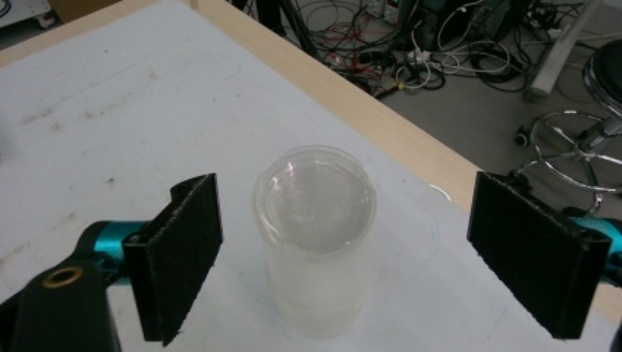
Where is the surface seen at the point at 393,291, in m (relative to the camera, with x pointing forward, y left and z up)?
(0.279, -0.073, -0.102)

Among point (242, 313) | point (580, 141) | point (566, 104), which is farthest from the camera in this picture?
point (566, 104)

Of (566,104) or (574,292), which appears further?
(566,104)

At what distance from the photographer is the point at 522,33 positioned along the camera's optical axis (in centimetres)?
152.3

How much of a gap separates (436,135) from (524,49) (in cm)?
71.0

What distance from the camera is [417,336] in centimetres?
25.9

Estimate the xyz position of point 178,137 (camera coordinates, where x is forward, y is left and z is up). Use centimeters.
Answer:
(38.3, 15.9, 4.6)

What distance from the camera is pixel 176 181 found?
1.142ft

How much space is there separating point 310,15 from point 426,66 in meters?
0.723

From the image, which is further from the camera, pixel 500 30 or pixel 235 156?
pixel 500 30

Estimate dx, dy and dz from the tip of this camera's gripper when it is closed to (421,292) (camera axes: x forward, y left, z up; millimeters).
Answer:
(165, -88, -96)

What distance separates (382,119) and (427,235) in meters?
0.172

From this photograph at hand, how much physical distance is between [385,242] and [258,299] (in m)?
0.127

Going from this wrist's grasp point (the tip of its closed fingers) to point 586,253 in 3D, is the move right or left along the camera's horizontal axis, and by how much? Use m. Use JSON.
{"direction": "right", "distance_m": 0.045}

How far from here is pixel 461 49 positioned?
1.466 m

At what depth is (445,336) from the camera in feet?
0.848

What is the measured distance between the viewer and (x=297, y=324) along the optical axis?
10.05 inches

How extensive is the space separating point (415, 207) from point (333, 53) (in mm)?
1334

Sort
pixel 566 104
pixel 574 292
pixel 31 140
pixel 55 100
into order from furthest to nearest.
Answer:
pixel 566 104, pixel 55 100, pixel 31 140, pixel 574 292

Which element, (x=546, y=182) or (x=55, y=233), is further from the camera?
(x=546, y=182)

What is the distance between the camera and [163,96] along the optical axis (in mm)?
423

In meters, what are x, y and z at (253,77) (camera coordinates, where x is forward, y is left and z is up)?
(0.437, 0.079, 0.135)

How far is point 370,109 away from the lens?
1.399ft

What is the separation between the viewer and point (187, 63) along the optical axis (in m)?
0.458

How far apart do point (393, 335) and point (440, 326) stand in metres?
0.040

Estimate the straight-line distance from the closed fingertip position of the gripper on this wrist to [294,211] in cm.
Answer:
2.3

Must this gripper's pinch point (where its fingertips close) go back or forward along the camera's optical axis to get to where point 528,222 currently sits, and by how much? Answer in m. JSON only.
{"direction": "back", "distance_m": 0.037}
